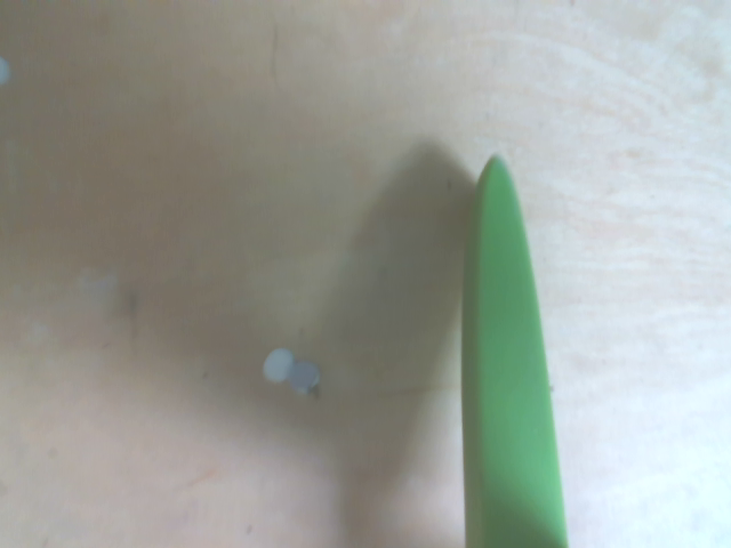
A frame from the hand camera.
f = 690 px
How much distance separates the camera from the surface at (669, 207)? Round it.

0.19 meters, roughly.

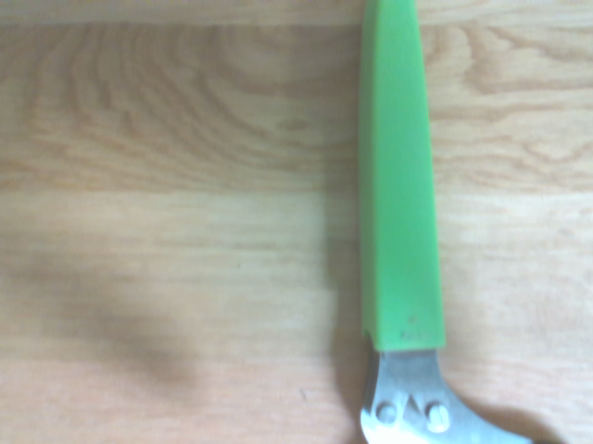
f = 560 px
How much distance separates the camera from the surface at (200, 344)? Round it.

0.17 meters, roughly.

